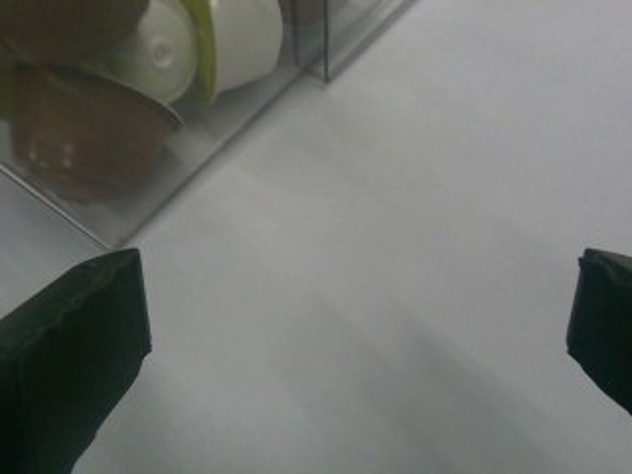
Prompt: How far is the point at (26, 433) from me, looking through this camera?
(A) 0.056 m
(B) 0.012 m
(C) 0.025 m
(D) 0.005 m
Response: (A)

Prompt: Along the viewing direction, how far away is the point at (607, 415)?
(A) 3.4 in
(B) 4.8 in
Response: (B)

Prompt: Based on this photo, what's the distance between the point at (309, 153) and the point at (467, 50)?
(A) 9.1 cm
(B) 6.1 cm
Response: (A)

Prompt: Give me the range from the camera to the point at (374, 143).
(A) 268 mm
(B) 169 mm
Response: (B)

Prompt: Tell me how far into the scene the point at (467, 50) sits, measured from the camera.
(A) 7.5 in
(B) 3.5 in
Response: (A)

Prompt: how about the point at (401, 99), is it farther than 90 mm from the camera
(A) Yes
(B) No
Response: (A)

